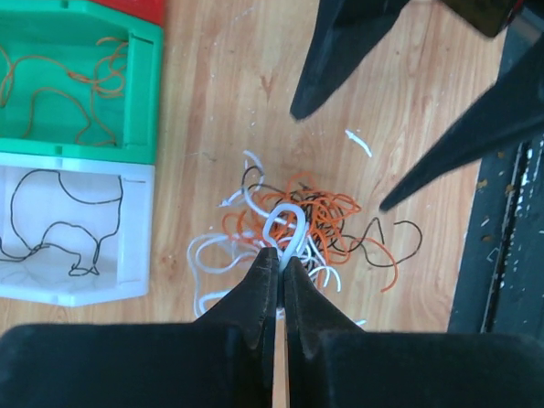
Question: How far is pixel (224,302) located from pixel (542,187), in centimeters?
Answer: ~35.7 cm

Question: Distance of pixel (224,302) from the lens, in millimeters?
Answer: Depth: 96 mm.

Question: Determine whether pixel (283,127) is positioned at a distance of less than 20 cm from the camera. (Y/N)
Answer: N.

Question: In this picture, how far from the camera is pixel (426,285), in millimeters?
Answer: The depth is 362 mm.

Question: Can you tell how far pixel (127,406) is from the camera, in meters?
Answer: Somewhere near 0.030 m.

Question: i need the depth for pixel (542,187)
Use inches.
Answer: The camera is 13.5 in from pixel (542,187).

